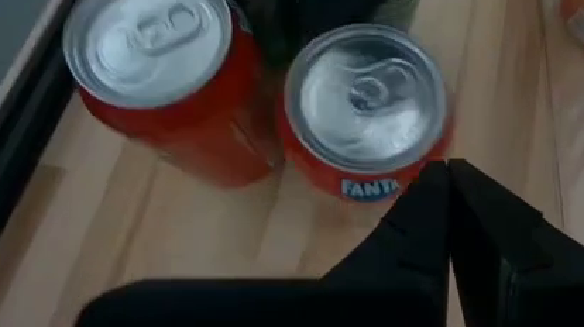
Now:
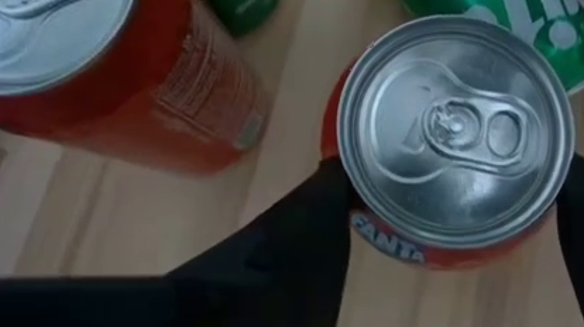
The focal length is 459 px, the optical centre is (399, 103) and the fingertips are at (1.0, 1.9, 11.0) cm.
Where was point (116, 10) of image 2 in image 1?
[214, 51]
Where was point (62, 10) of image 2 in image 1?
[176, 49]
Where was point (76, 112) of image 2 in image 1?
[177, 122]
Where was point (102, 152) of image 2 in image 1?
[180, 159]
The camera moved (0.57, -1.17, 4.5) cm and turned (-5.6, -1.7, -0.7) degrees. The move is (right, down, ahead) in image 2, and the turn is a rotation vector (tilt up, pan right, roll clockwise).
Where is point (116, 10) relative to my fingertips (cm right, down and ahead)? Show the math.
Match in image 1: (214, 51)
Lens distortion: small
Without the rotation = (214, 51) rotated by (5.6, 1.7, 0.7) degrees = (228, 4)
Shift in x = 228 − 116 = 112 px
Pixels from centre = 228 − 399 = -171 px
Depth = (focal length × move right − pixels from centre × move ahead) ÷ shift = (459 × 0.57 − (-171) × 4.5) ÷ 112 = (261.63 − (-769.5)) ÷ 112 = 1031.13 ÷ 112 = 9.2 cm
Right of the camera = (x − centre x) × depth ÷ focal length = (116 − 399) × 9.2 ÷ 459 = -5.7 cm
Down from the camera = (y − centre y) × depth ÷ focal length = (10 − 103) × 9.2 ÷ 459 = -1.9 cm
From the fingertips = (right, down, depth) − fingertips = (-5.7, -1.9, 9.2) − (1.0, 1.9, 11.0) = (-6.7, -3.8, -1.8) cm
Between the fingers? no
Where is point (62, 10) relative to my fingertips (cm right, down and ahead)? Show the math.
Match in image 1: (176, 49)
Lens distortion: small
Without the rotation = (176, 49) rotated by (5.6, 1.7, 0.7) degrees = (190, 1)
Shift in x = 190 − 62 = 128 px
Pixels from centre = 190 − 399 = -209 px
Depth = (focal length × move right − pixels from centre × move ahead) ÷ shift = (459 × 0.57 − (-209) × 4.5) ÷ 128 = (261.63 − (-940.5)) ÷ 128 = 1202.13 ÷ 128 = 9.4 cm
Right of the camera = (x − centre x) × depth ÷ focal length = (62 − 399) × 9.4 ÷ 459 = -6.9 cm
Down from the camera = (y − centre y) × depth ÷ focal length = (10 − 103) × 9.4 ÷ 459 = -1.9 cm
From the fingertips = (right, down, depth) − fingertips = (-6.9, -1.9, 9.4) − (1.0, 1.9, 11.0) = (-7.9, -3.8, -1.6) cm
Between the fingers? no
